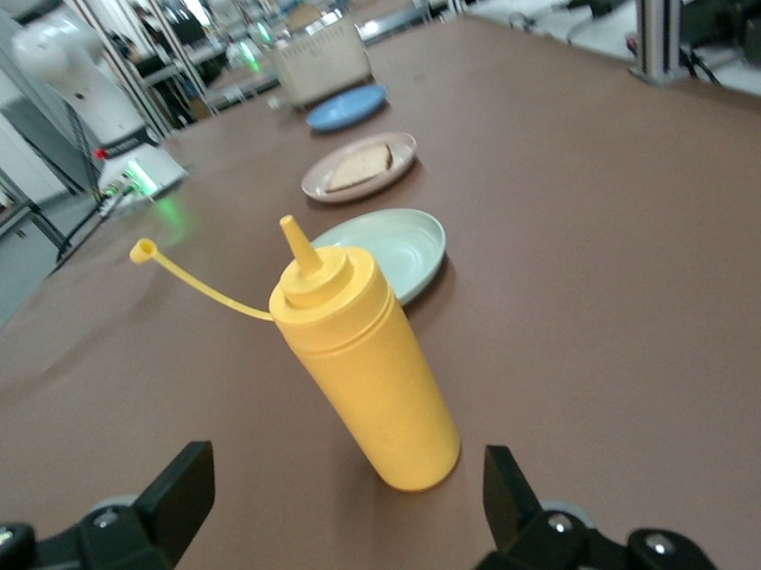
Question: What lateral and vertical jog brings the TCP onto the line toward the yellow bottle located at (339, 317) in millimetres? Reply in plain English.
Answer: 9mm left and 39mm up, roughly.

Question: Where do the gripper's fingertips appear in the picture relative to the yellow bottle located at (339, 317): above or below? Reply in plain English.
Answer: In the picture, the gripper's fingertips are below the yellow bottle located at (339, 317).

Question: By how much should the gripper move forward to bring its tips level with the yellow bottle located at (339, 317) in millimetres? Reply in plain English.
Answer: 59mm or so.

